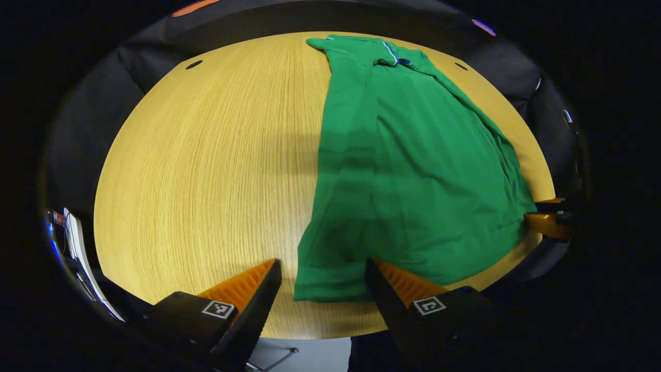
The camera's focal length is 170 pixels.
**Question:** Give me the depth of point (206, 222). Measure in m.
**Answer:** 0.147 m

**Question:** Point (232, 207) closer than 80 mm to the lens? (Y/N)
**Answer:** N

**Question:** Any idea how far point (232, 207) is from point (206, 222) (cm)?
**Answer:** 4.3 cm

